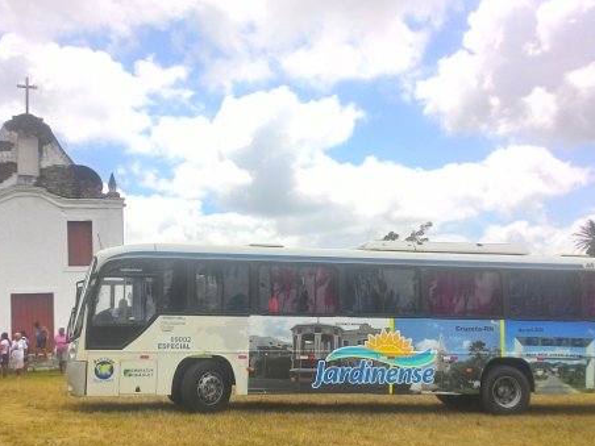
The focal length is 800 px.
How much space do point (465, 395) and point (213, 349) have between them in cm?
539

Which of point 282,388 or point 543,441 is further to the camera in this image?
point 282,388

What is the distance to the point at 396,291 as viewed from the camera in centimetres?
1514

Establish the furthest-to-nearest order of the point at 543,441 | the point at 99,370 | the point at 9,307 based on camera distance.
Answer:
the point at 9,307
the point at 99,370
the point at 543,441

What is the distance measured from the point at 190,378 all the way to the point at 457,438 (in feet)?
15.8

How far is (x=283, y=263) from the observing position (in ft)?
48.7

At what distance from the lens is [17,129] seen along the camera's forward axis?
3007 centimetres

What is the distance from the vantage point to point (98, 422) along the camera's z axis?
12.4m

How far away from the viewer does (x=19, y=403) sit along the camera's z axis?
50.7 feet

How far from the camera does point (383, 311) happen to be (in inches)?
591

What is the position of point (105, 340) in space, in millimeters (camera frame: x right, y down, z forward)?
(-3326, 2036, 13884)

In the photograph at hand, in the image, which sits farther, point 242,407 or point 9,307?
point 9,307

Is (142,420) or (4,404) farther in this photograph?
(4,404)

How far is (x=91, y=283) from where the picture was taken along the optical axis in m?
14.1

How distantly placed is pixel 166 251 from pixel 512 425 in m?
6.70

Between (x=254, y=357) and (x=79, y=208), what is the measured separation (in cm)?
1709

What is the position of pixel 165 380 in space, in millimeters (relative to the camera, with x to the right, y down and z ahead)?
(-2319, 2771, 14009)

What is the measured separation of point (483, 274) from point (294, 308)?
3.77 m

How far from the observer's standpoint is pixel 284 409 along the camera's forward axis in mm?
15121

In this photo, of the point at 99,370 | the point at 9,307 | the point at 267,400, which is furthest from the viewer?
the point at 9,307

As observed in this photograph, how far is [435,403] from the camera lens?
17.6 metres

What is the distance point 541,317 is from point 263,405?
5647mm

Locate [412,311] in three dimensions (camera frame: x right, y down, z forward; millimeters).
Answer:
(2166, 1662, 15112)
